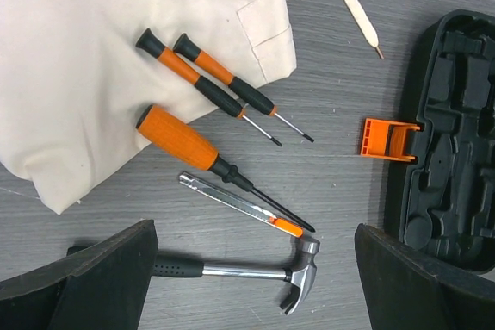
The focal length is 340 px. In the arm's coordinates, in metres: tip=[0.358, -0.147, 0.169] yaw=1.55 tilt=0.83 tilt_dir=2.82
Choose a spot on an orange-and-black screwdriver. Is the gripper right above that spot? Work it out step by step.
Orange-and-black screwdriver: at (148, 41)
Going straight down, the gripper lands at: (203, 192)
Gap right in the picture ≈ -0.043 m
Gap up in the picture ≈ 0.110 m
Picture right, in the arm's axes = (cos(yaw), sin(yaw)) = (cos(1.55), sin(1.55)) = (0.021, 1.000)
Picture up, in the arm's axes = (-sin(yaw), cos(yaw)) = (-1.000, 0.021)
Move = gap right · picture right + gap up · picture up = -0.043 · (0.021, 1.000) + 0.110 · (-1.000, 0.021) = (-0.111, -0.041) m
Goal = tip + move = (0.358, -0.147) + (-0.111, -0.041) = (0.247, -0.188) m
Distance to move = √((-0.111)² + (-0.041)²) = 0.118 m
Lined up (within 0.02 m)? 0.118 ≥ 0.02, so no
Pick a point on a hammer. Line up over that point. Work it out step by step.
Hammer: at (299, 274)
Going straight down, the gripper lands at: (203, 192)
Gap right in the picture ≈ 0.087 m
Gap up in the picture ≈ -0.078 m
Picture right, in the arm's axes = (cos(yaw), sin(yaw)) = (cos(1.55), sin(1.55)) = (0.021, 1.000)
Picture up, in the arm's axes = (-sin(yaw), cos(yaw)) = (-1.000, 0.021)
Move = gap right · picture right + gap up · picture up = 0.087 · (0.021, 1.000) + (-0.078) · (-1.000, 0.021) = (0.080, 0.085) m
Goal = tip + move = (0.358, -0.147) + (0.080, 0.085) = (0.438, -0.062) m
Distance to move = √(0.080² + 0.085²) = 0.117 m
Lined up already (within 0.02 m)? 0.117 ≥ 0.02, so no
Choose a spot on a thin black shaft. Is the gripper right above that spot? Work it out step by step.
Thin black shaft: at (255, 190)
Going straight down, the gripper lands at: (203, 192)
Gap right in the picture ≈ 0.044 m
Gap up in the picture ≈ 0.001 m
Picture right, in the arm's axes = (cos(yaw), sin(yaw)) = (cos(1.55), sin(1.55)) = (0.021, 1.000)
Picture up, in the arm's axes = (-sin(yaw), cos(yaw)) = (-1.000, 0.021)
Move = gap right · picture right + gap up · picture up = 0.044 · (0.021, 1.000) + 0.001 · (-1.000, 0.021) = (0.000, 0.044) m
Goal = tip + move = (0.358, -0.147) + (0.000, 0.044) = (0.358, -0.103) m
Distance to move = √(0.000² + 0.044²) = 0.044 m
Lined up (within 0.02 m)? 0.044 ≥ 0.02, so no
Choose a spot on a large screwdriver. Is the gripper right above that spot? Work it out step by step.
Large screwdriver: at (157, 126)
Going straight down, the gripper lands at: (203, 192)
Gap right in the picture ≈ -0.037 m
Gap up in the picture ≈ 0.052 m
Picture right, in the arm's axes = (cos(yaw), sin(yaw)) = (cos(1.55), sin(1.55)) = (0.021, 1.000)
Picture up, in the arm's axes = (-sin(yaw), cos(yaw)) = (-1.000, 0.021)
Move = gap right · picture right + gap up · picture up = -0.037 · (0.021, 1.000) + 0.052 · (-1.000, 0.021) = (-0.053, -0.036) m
Goal = tip + move = (0.358, -0.147) + (-0.053, -0.036) = (0.305, -0.183) m
Distance to move = √((-0.053)² + (-0.036)²) = 0.064 m
Lined up (within 0.02 m)? 0.064 ≥ 0.02, so no
